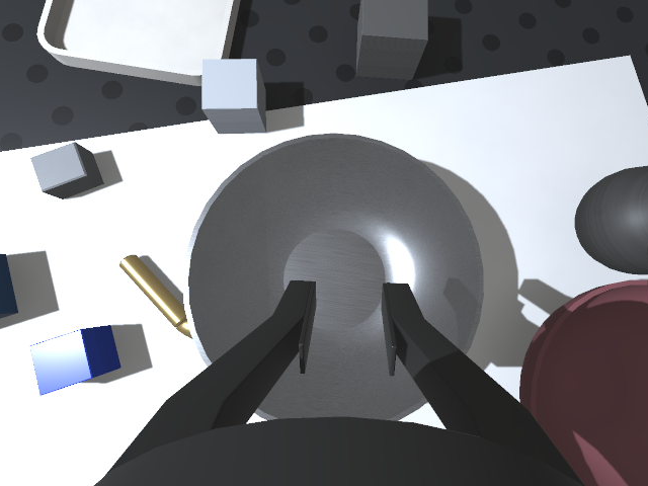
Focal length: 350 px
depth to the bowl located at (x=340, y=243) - 254 mm.
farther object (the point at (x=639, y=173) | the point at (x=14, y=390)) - The point at (x=14, y=390).
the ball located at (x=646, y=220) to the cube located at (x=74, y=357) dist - 352 mm.
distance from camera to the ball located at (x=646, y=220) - 193 mm.
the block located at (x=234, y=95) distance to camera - 236 mm.
